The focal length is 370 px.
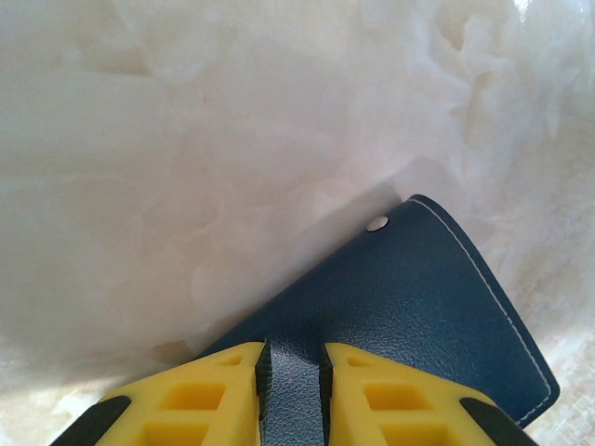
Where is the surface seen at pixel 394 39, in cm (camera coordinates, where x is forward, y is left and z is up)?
(9.3, -2.6, 4.8)

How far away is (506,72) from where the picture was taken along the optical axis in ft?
0.383

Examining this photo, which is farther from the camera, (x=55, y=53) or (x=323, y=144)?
(x=323, y=144)

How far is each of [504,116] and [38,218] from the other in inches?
5.45

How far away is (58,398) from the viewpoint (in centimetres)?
8.5

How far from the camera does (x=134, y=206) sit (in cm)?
7.8

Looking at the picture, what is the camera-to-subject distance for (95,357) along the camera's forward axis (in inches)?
3.39

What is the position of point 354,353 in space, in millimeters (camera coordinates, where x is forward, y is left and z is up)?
(82, -14, -29)

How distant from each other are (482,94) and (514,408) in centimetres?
9.7

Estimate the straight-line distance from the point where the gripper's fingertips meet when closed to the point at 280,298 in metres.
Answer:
0.016

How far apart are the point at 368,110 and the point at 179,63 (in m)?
0.049

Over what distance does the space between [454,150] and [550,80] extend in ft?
0.162

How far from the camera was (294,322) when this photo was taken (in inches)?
3.84

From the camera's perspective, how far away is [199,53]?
7.3 centimetres

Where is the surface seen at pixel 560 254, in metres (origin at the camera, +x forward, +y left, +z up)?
(0.185, -0.137, -0.014)

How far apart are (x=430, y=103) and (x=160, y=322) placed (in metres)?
0.096

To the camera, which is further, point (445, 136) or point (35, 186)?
point (445, 136)

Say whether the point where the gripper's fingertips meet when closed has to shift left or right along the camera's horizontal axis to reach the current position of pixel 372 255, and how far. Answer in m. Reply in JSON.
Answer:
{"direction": "right", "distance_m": 0.022}

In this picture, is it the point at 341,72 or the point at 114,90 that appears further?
the point at 341,72

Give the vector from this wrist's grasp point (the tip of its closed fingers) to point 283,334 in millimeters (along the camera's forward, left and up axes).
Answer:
(3, 3, 6)

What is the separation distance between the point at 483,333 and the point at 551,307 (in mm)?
134

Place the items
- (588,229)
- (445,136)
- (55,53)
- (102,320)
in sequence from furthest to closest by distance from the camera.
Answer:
(588,229), (445,136), (102,320), (55,53)

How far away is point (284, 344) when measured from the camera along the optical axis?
97mm

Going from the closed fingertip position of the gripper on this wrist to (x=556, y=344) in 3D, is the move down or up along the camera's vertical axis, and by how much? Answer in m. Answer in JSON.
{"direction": "down", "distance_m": 0.041}

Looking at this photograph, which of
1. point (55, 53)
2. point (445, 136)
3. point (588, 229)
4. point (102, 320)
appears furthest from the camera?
point (588, 229)

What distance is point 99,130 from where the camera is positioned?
6.9cm

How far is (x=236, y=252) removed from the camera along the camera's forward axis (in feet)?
0.308
